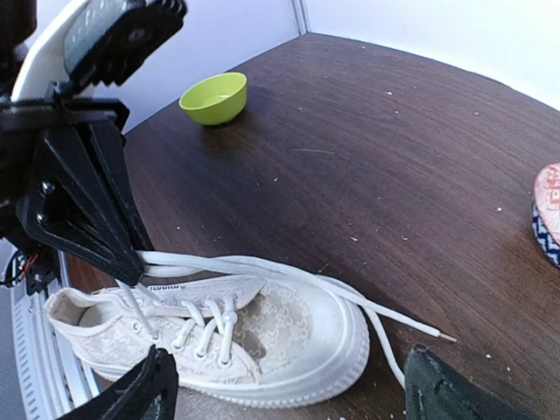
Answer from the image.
> Against the shoe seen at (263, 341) as a reference, what is the depth of the green bowl seen at (205, 109) relative to the camera? Pick farther or closer.
A. closer
B. farther
B
> Say the gripper slides left. Does it end up farther from the shoe?
A. No
B. Yes
A
> Do the jaws appear to the left of the green bowl seen at (205, 109)?
A. Yes
B. No
B
> Assuming the shoe stays put, should the green bowl seen at (205, 109) be carried down or up in the picture to reach it?
A. down
B. up
A
